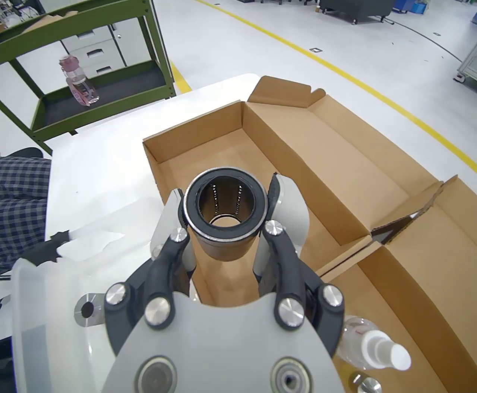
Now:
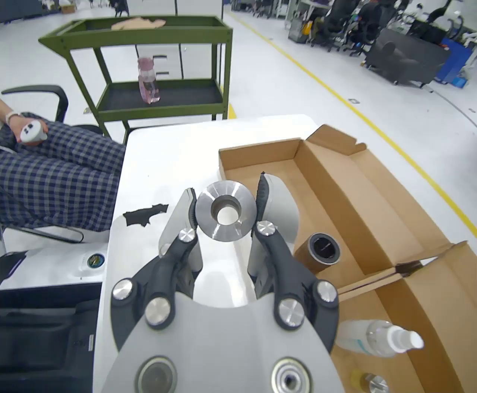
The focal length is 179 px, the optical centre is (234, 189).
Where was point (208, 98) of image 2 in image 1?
[151, 83]
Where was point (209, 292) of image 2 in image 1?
hidden
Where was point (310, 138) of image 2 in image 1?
[252, 98]
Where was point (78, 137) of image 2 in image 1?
[7, 168]
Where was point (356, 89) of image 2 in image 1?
[316, 38]
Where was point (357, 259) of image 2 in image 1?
[329, 229]
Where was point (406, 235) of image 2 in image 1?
[385, 184]
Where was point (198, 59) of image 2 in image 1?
[133, 43]
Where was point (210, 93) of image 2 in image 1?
[152, 76]
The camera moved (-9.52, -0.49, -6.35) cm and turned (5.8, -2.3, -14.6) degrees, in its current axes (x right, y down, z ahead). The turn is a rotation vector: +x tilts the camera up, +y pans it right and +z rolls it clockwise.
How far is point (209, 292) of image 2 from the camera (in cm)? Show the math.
In image 1: hidden, so can't triangulate
Depth by eye ≈ 29.1 cm
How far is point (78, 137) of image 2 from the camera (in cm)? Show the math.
In image 1: (7, 168)
Lens distortion: too large to triangulate
Depth by eye ≈ 54.3 cm
